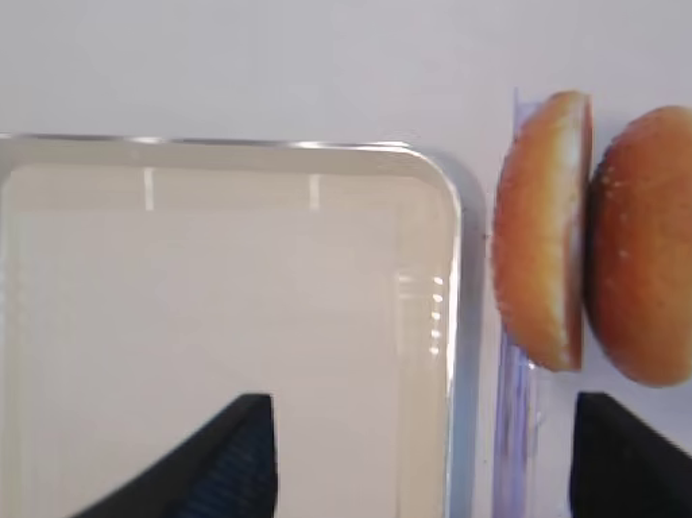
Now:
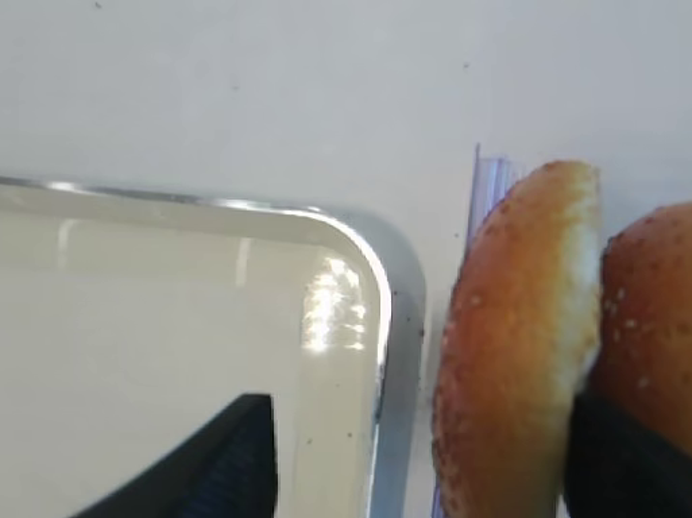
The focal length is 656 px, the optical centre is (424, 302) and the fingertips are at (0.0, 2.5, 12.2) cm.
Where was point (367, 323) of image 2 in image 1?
[445, 232]
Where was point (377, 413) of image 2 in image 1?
[455, 294]
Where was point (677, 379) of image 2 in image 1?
[643, 210]
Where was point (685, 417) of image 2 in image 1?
[649, 231]
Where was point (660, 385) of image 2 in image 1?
[633, 216]
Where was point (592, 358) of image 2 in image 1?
[576, 206]
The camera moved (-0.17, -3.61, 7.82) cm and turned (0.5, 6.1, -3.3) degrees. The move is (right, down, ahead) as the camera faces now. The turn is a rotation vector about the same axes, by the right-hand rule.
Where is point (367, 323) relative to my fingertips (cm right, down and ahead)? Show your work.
Same point in image 1: (445, 232)
Lens distortion: small
Corrected for the turn = (445, 232) rotated by (-0.5, -6.1, 3.3) degrees = (379, 237)
Shift in y = 237 - 323 = -86 px
Pixels from centre = 237 - 302 = -65 px
Depth = (focal length * move down - pixels from centre * move ahead) / shift = (656 * (-3.61) - (-65) * 7.82) / (-86) = (-2368.16 - (-508.3)) / (-86) = -1859.86 / (-86) = 21.6 cm
Right of the camera = (x - centre x) * depth / focal length = (367 - 424) * 21.6 / 656 = -1.9 cm
Down from the camera = (y - centre y) * depth / focal length = (323 - 302) * 21.6 / 656 = 0.7 cm
From the fingertips = (right, down, depth) - fingertips = (-1.9, 0.7, 21.6) - (0.0, 2.5, 12.2) = (-1.9, -1.8, 9.4) cm
Between the fingers? no
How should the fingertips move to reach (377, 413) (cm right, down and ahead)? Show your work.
Same point in image 1: (455, 294)
Lens distortion: small
Corrected for the turn = (455, 294) rotated by (-0.5, -6.1, 3.3) degrees = (385, 300)
Shift in y = 300 - 413 = -113 px
Pixels from centre = 300 - 302 = -2 px
Depth = (focal length * move down - pixels from centre * move ahead) / shift = (656 * (-3.61) - (-2) * 7.82) / (-113) = (-2368.16 - (-15.64)) / (-113) = -2352.52 / (-113) = 20.8 cm
Right of the camera = (x - centre x) * depth / focal length = (377 - 424) * 20.8 / 656 = -1.5 cm
Down from the camera = (y - centre y) * depth / focal length = (413 - 302) * 20.8 / 656 = 3.5 cm
From the fingertips = (right, down, depth) - fingertips = (-1.5, 3.5, 20.8) - (0.0, 2.5, 12.2) = (-1.5, 1.0, 8.6) cm
Between the fingers? no
